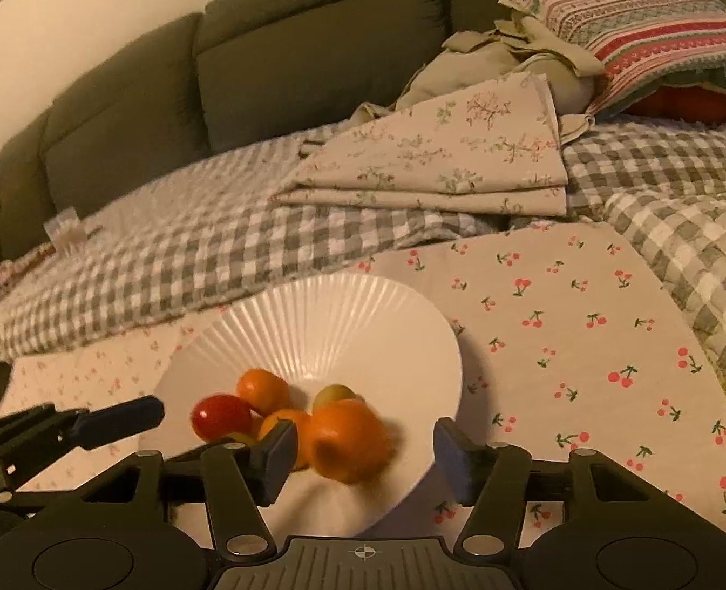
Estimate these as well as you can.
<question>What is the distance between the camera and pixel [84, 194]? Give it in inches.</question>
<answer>35.7 inches.</answer>
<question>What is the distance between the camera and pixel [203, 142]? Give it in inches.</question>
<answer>33.9 inches.</answer>
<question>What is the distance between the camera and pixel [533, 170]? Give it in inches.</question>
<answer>13.3 inches.</answer>
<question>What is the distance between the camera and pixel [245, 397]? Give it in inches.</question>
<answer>9.4 inches.</answer>
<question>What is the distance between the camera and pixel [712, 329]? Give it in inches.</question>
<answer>6.8 inches.</answer>
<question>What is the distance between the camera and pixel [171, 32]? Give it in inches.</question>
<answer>31.6 inches.</answer>
